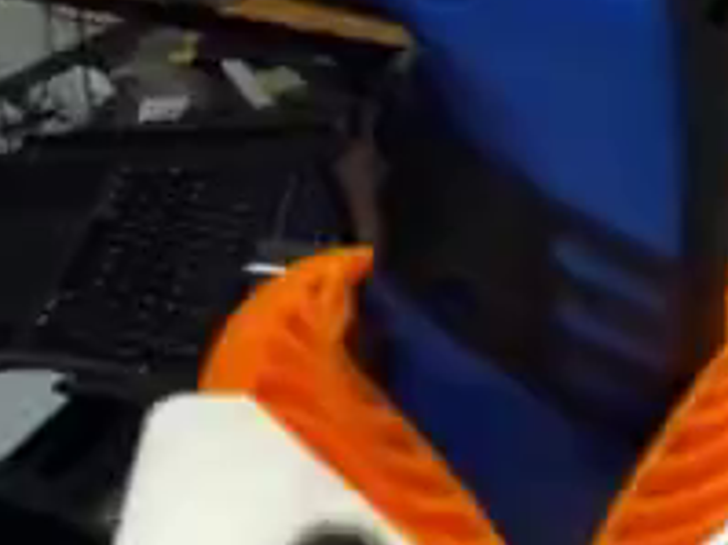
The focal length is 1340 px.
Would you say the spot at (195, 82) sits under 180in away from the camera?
yes

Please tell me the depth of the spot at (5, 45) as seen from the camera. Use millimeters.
Somewhere near 3093mm.

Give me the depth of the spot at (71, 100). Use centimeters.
The camera is 313.2cm from the spot at (71, 100).

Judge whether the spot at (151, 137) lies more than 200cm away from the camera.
no

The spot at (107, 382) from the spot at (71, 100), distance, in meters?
2.797m or so.

